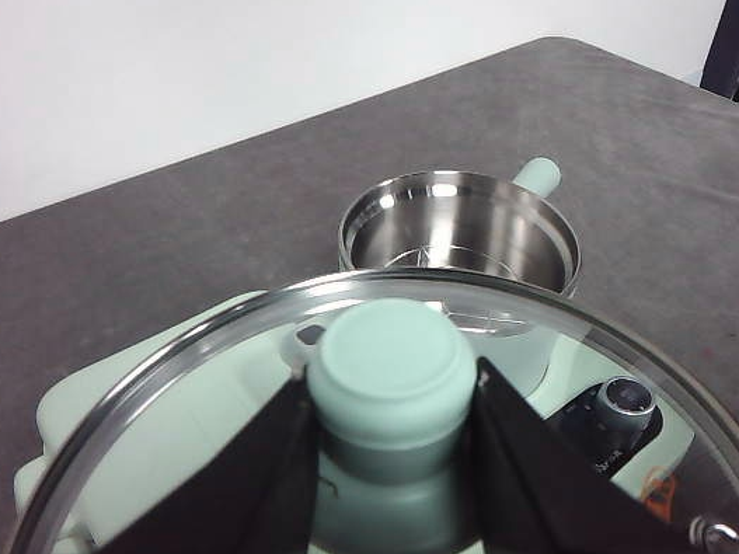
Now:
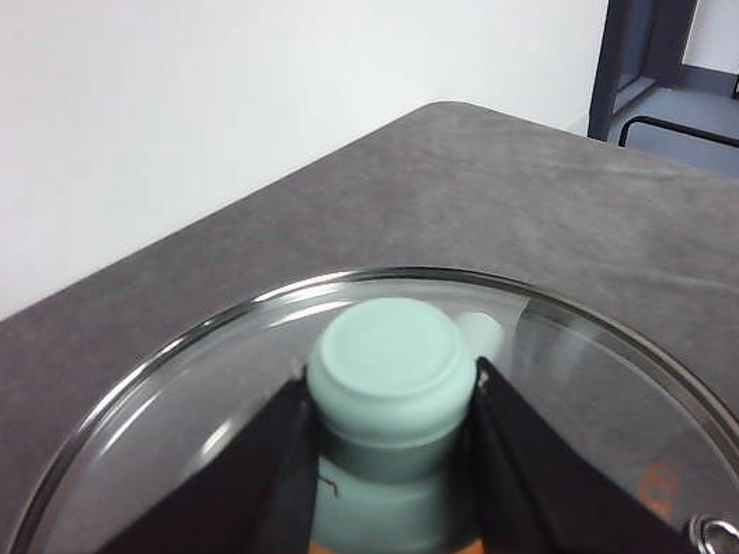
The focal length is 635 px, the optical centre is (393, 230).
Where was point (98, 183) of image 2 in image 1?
[284, 62]
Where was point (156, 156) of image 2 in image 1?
[324, 49]
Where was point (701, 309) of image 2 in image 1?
[733, 217]
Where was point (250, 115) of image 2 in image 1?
[395, 26]
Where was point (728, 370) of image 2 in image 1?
[738, 258]
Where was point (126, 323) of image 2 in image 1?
[294, 164]
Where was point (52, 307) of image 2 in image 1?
[244, 148]
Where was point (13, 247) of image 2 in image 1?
[225, 100]
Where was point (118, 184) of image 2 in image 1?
[296, 66]
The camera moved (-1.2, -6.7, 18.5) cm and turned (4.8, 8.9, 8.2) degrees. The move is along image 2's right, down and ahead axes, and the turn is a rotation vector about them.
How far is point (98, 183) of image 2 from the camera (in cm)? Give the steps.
Match in image 1: (284, 62)
Lens distortion: small
With the camera's turn undone = (284, 62) rotated by (-4.8, -8.9, -8.2) degrees = (162, 137)
Shift in x = 162 − 98 = 64 px
Pixels from centre = 162 − 393 = -231 px
Depth = (focal length × move right − pixels from centre × move ahead) / shift = (635 × (-1.2) − (-231) × 18.5) / 64 = (-762 − (-4273.5)) / 64 = 3511.5 / 64 = 54.9 cm
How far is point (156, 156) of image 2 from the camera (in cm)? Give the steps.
Match in image 1: (324, 49)
Lens distortion: small
With the camera's turn undone = (324, 49) rotated by (-4.8, -8.9, -8.2) degrees = (202, 119)
Shift in x = 202 − 156 = 46 px
Pixels from centre = 202 − 393 = -191 px
Depth = (focal length × move right − pixels from centre × move ahead) / shift = (635 × (-1.2) − (-191) × 18.5) / 46 = (-762 − (-3533.5)) / 46 = 2771.5 / 46 = 60.2 cm
